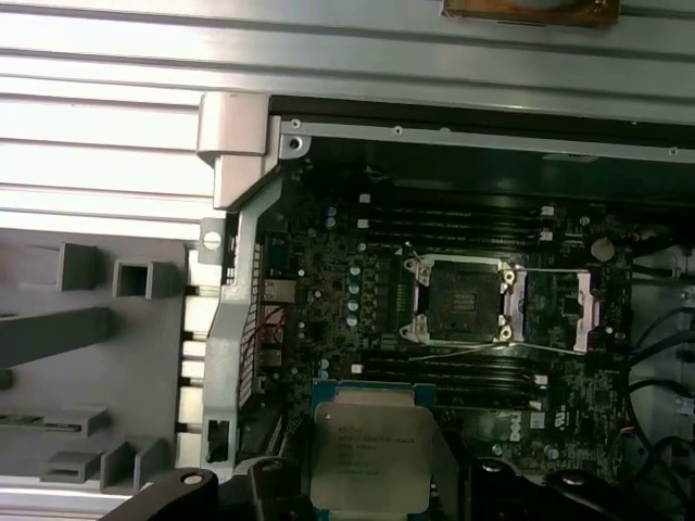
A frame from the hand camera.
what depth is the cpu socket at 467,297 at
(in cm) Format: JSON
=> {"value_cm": 35.6}
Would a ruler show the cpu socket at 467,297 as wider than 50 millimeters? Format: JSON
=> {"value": true}
